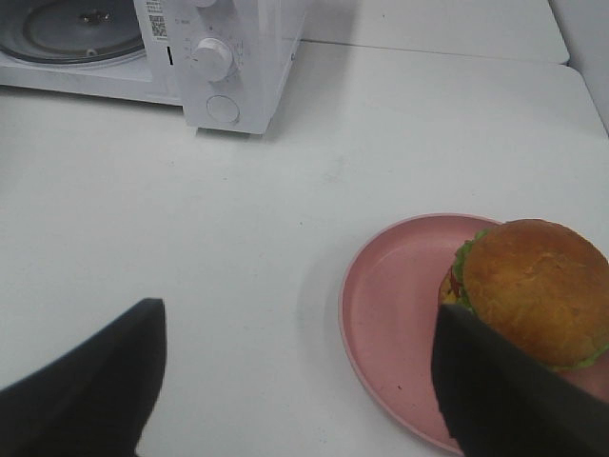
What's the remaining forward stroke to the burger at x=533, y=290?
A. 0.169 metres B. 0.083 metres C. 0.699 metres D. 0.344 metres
A
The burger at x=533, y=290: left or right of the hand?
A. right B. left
A
